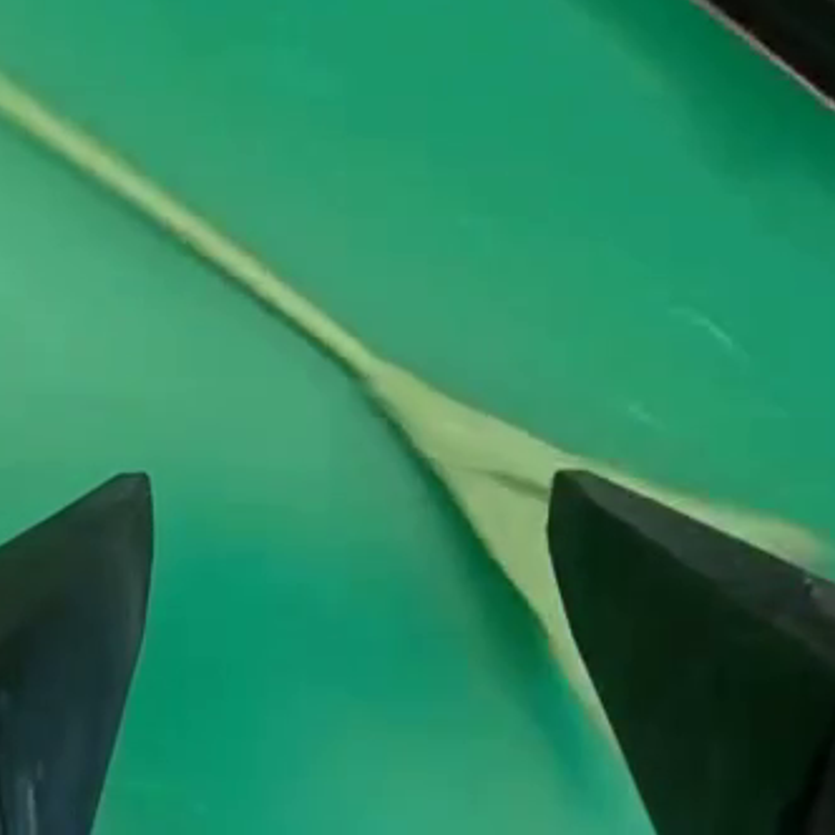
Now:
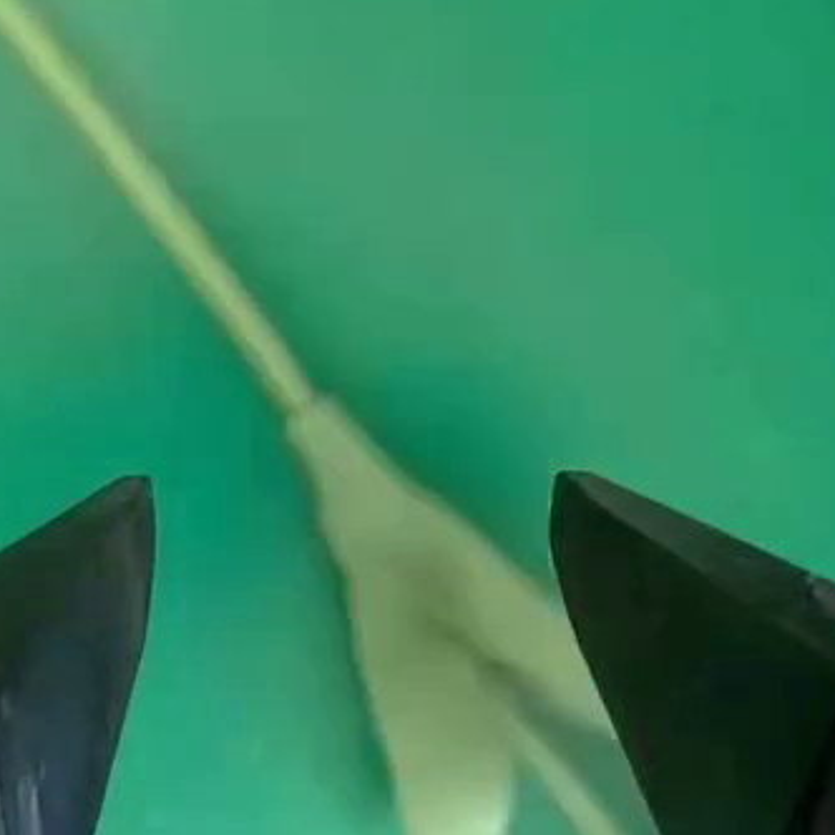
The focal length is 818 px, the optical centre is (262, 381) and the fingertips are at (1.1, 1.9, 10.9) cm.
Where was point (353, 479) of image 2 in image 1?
[428, 410]
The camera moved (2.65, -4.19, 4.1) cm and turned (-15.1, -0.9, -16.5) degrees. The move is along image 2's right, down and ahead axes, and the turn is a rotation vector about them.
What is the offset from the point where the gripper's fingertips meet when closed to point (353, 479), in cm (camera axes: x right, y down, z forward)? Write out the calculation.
Same point in image 1: (428, 410)
Lens distortion: small
With the camera's turn undone = (428, 410) rotated by (15.1, 0.9, 16.5) degrees = (460, 244)
Disparity in y = 244 - 479 = -235 px
Pixels from centre = 244 - 381 = -137 px
Depth = (focal length * move down - pixels from centre * move ahead) / disparity = (818 * (-4.19) - (-137) * 4.1) / (-235) = (-3427.42 - (-561.7)) / (-235) = -2865.72 / (-235) = 12.2 cm
Right of the camera = (x - centre x) * depth / focal length = (353 - 262) * 12.2 / 818 = 1.4 cm
Down from the camera = (y - centre y) * depth / focal length = (479 - 381) * 12.2 / 818 = 1.5 cm
Offset = (right, down, depth) - fingertips = (1.4, 1.5, 12.2) - (1.1, 1.9, 10.9) = (0.3, -0.4, 1.3) cm
Is that point where the fingertips would close? maybe
